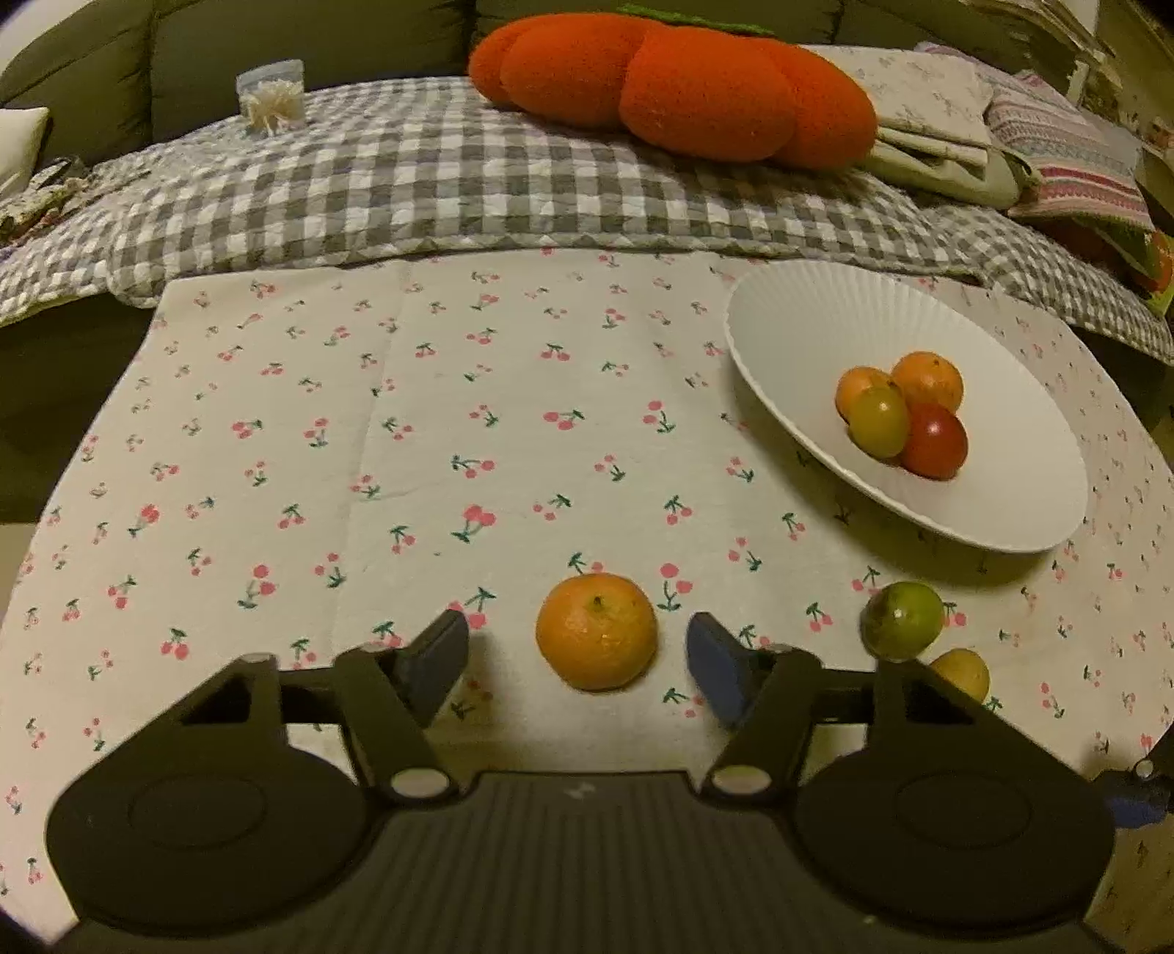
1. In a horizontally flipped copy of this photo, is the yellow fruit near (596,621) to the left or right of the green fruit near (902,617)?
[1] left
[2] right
[2]
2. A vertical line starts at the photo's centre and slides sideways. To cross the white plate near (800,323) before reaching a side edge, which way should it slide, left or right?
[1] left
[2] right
[2]
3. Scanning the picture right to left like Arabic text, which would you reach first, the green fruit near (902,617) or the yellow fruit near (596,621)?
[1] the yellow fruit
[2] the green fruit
[2]
